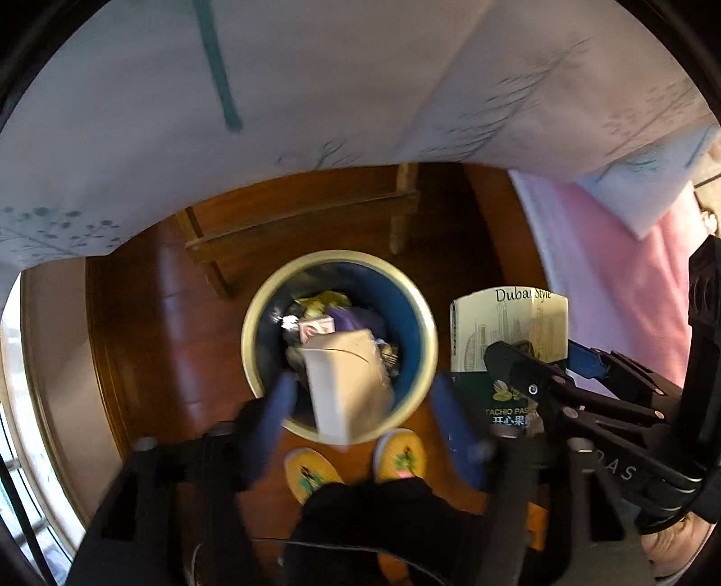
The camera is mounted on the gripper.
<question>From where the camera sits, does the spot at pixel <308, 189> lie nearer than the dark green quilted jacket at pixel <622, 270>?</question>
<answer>I can't spot any dark green quilted jacket.</answer>
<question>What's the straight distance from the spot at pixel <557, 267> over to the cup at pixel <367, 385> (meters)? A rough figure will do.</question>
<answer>I don't see the cup anywhere in the frame.</answer>
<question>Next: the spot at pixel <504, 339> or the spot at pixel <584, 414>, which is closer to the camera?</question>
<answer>The spot at pixel <584, 414>.</answer>
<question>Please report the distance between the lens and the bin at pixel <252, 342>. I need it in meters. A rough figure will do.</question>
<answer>The depth is 0.31 m.</answer>
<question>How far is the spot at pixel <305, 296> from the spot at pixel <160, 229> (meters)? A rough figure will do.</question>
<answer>It's about 0.44 m.</answer>
